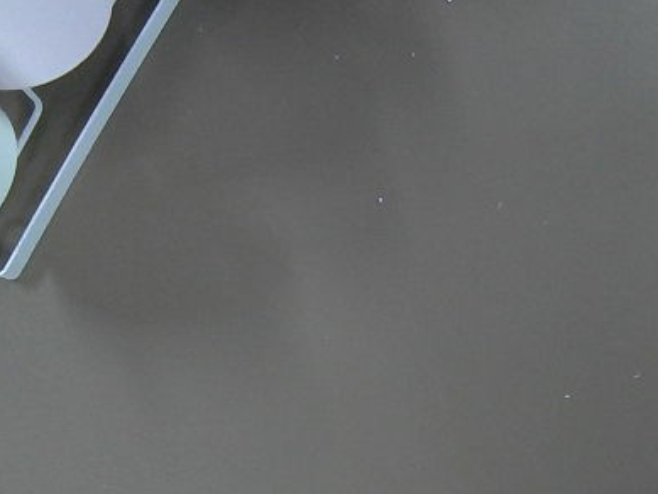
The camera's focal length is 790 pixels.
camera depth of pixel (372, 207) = 41.6 centimeters
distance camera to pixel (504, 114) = 41.9 centimeters
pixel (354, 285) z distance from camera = 40.9 centimeters
